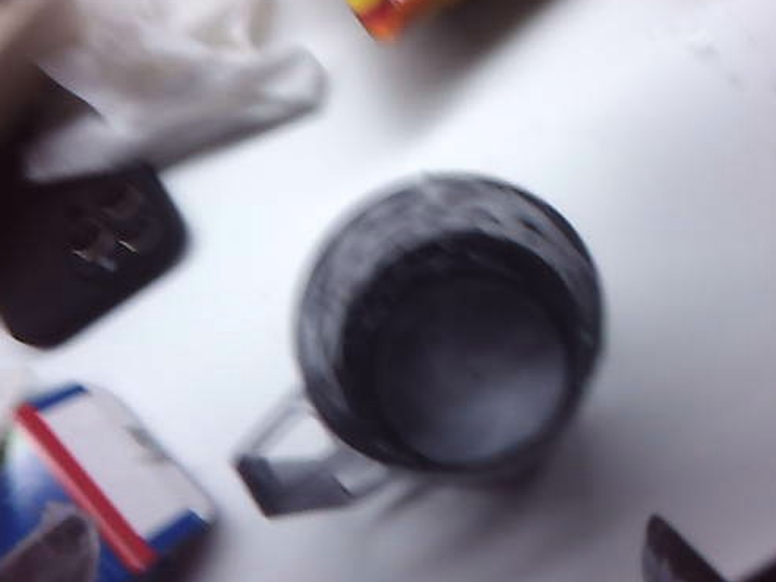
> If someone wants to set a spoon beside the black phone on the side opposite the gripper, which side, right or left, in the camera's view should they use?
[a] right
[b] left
[b]
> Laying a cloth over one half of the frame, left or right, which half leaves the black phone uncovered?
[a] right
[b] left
[a]
